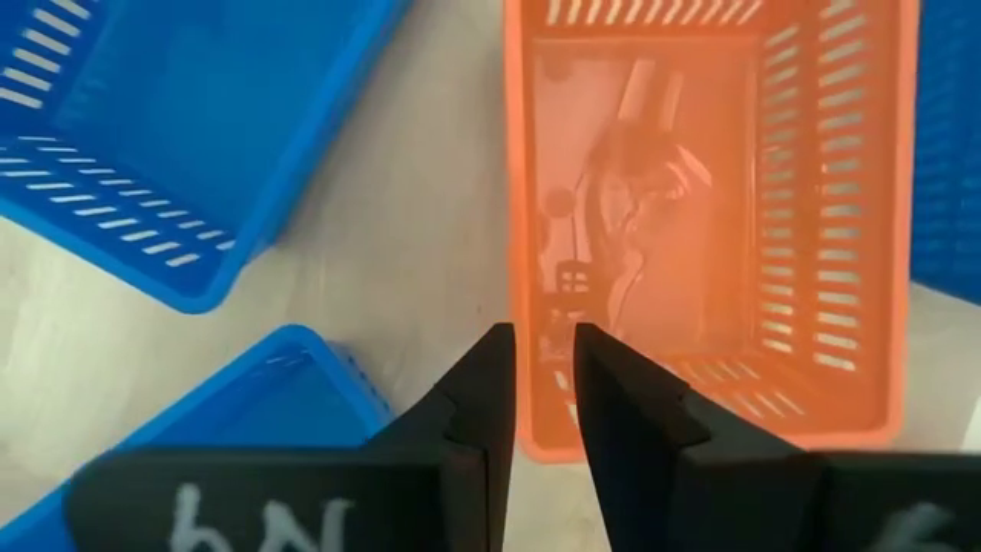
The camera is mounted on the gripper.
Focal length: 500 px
Someone sees this photo reflected in a mirror. Which half, left or right, should they look at to find the part of the blue basket at (178, 98)?
right
If this photo were printed on thin paper and viewed from the printed side, on which side would the orange basket at (710, 114) be: right or left?
right
